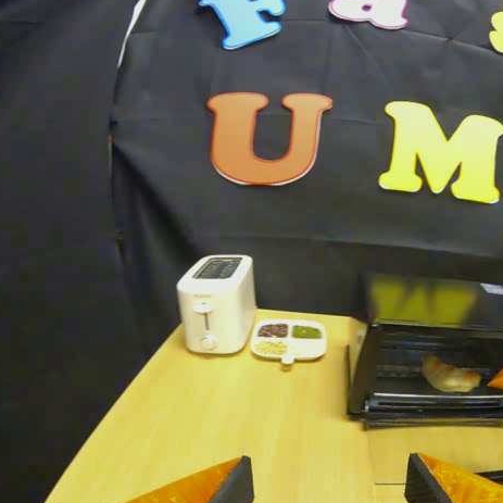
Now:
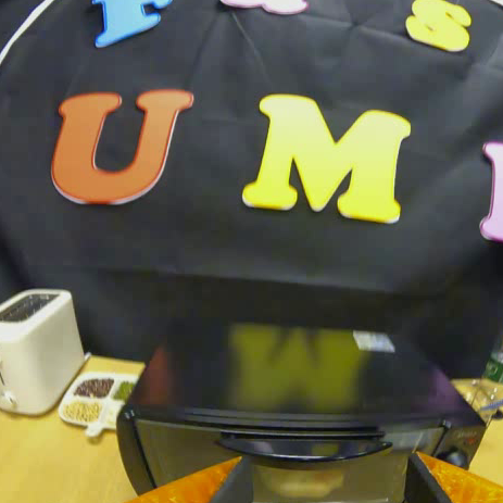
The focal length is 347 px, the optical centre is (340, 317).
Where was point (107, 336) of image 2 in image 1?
[269, 292]
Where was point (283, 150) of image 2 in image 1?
[407, 146]
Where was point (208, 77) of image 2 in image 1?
[338, 83]
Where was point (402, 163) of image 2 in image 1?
[499, 157]
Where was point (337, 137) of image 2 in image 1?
[448, 136]
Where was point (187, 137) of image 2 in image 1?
[329, 133]
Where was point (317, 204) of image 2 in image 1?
[436, 189]
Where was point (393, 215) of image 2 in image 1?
[494, 198]
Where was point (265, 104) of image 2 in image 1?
[390, 108]
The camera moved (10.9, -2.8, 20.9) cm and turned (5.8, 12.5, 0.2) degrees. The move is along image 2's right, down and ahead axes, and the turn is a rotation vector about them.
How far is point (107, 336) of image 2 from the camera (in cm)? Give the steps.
Same point in image 1: (269, 292)
Lens distortion: too large to triangulate
Depth ≈ 59.9 cm
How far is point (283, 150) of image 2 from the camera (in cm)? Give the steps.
Same point in image 1: (407, 146)
Lens distortion: too large to triangulate
Depth ≈ 60.1 cm
